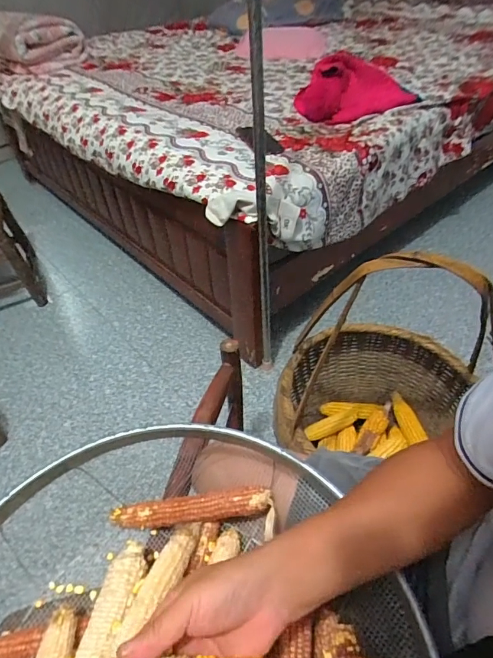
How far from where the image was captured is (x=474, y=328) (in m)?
1.235

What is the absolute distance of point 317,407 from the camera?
1.007 metres

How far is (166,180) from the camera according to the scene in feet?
3.259

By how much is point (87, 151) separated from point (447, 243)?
50.95 inches

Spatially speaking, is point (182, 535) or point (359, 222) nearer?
point (182, 535)

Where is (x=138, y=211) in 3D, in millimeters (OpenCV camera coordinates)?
(-346, -374, 1311)

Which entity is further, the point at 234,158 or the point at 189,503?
the point at 234,158

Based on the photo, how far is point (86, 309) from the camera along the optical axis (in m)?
1.399

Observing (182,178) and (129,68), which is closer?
(182,178)

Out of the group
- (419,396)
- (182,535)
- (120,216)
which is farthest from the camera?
(120,216)

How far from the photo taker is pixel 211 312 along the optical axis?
1.283 metres

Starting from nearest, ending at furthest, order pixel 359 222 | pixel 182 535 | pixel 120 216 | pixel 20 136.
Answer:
pixel 182 535, pixel 359 222, pixel 120 216, pixel 20 136

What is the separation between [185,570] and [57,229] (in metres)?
1.631

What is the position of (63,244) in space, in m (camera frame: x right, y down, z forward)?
(-0.735, -0.339, 1.654)

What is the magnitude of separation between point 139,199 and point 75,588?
1.045m

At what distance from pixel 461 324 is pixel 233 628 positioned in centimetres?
116.4

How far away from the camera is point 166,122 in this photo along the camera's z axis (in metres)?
1.156

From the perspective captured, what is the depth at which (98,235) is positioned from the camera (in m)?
1.672

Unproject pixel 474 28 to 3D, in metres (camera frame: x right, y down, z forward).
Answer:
(0.935, -1.231, 1.688)

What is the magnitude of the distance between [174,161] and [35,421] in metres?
0.766

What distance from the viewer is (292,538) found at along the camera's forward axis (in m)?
0.359

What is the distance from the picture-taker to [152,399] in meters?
1.134

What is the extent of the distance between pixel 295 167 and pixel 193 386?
2.077 ft
